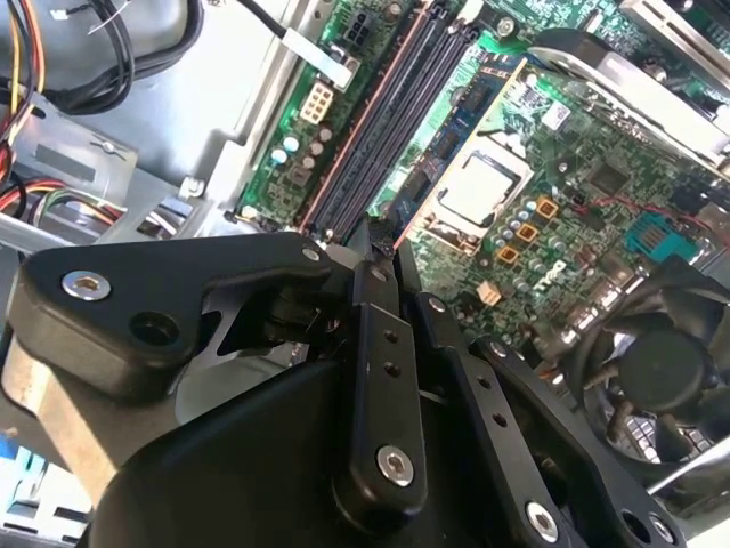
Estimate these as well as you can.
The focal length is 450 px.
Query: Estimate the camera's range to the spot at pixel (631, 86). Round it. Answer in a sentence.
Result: That's 18 centimeters.
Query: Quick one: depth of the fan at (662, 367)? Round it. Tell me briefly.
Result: Close to 22 centimeters.
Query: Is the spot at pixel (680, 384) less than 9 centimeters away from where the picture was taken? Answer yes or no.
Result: No.
